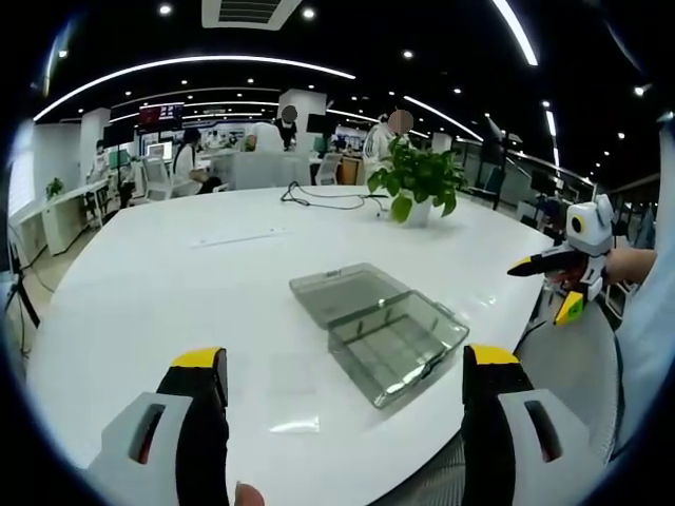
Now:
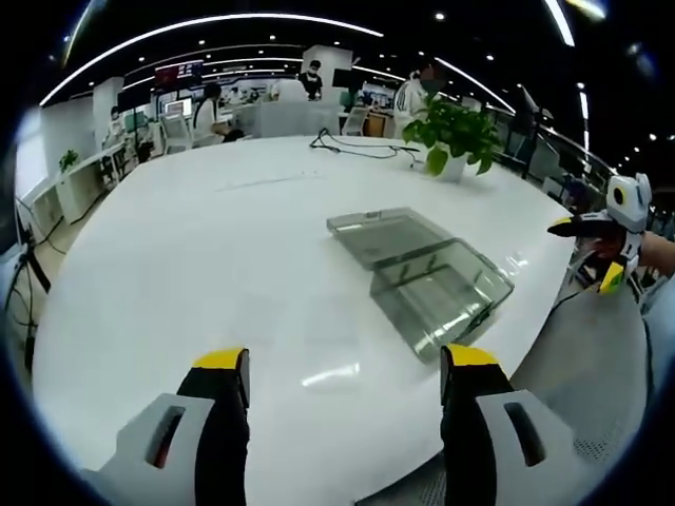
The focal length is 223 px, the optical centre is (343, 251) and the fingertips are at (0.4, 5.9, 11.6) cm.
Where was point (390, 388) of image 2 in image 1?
[348, 433]
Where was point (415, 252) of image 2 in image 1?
[369, 308]
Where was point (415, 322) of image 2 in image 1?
[367, 374]
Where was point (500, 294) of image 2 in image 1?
[455, 339]
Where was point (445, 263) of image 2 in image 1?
[404, 313]
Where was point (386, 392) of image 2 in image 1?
[344, 437]
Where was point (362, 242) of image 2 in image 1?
[320, 302]
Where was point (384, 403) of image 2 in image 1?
[342, 446]
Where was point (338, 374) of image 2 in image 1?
[299, 424]
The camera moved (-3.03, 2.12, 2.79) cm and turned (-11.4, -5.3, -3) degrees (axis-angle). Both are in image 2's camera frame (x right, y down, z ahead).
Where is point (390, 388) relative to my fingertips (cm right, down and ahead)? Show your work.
Match in image 1: (348, 433)
Lens distortion: too large to triangulate
Estimated depth: about 17.0 cm
Right of the camera: about 4.3 cm
Down from the camera: about 12.3 cm
From the fingertips = (right, down, depth) - fingertips = (4.3, 12.3, 17.0) - (0.4, 5.9, 11.6) = (3.9, 6.4, 5.4) cm
Would closing now pinch that exact spot? no
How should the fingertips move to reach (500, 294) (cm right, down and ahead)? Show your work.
Match in image 1: (455, 339)
Lens distortion: too large to triangulate
Estimated depth: about 23.9 cm
Right of the camera: about 21.0 cm
Down from the camera: about 5.7 cm
From the fingertips = (right, down, depth) - fingertips = (21.0, 5.7, 23.9) - (0.4, 5.9, 11.6) = (20.6, -0.2, 12.3) cm
Would closing now pinch that exact spot? no
